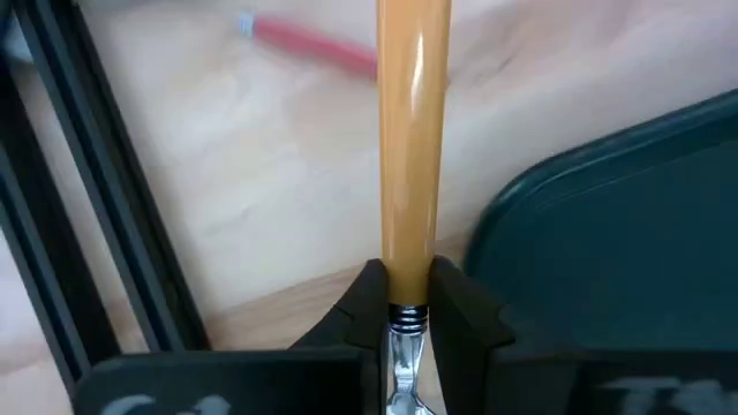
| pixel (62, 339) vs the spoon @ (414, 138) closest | spoon @ (414, 138) |
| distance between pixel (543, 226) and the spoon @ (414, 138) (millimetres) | 121 |
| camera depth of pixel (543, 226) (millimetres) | 184 |
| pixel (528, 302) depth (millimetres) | 187 |
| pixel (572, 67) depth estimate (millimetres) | 179 |
